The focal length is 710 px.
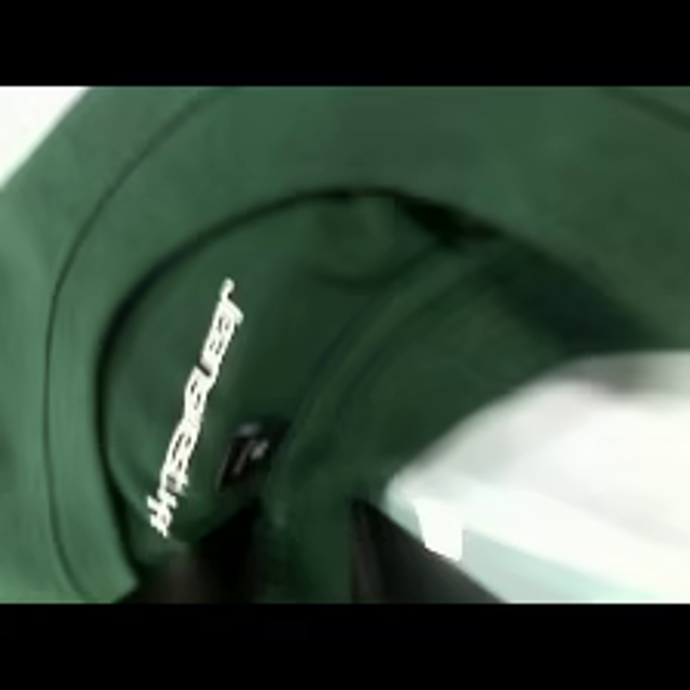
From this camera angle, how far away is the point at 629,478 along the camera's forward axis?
13.4 centimetres

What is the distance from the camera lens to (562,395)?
0.135 meters

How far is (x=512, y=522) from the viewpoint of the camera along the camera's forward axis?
15.2 centimetres

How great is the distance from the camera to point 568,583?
15.1 cm

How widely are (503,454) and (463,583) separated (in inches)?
1.09

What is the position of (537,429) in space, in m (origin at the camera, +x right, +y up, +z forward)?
(0.047, -0.009, 0.140)

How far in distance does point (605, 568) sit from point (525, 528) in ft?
0.056

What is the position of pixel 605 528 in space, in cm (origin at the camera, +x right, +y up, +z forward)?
(6.1, -2.9, 14.1)

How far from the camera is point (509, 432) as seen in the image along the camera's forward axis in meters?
0.144

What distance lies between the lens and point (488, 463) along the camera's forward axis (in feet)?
0.491

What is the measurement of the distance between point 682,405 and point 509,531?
4.6cm

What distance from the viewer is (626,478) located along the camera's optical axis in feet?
0.441

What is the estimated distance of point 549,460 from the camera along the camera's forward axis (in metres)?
0.142

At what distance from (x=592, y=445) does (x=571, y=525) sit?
20mm

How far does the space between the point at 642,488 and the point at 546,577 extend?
3.3cm

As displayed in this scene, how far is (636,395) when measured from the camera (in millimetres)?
127

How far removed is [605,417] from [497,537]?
39 mm

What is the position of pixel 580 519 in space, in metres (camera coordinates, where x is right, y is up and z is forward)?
(0.057, -0.028, 0.144)
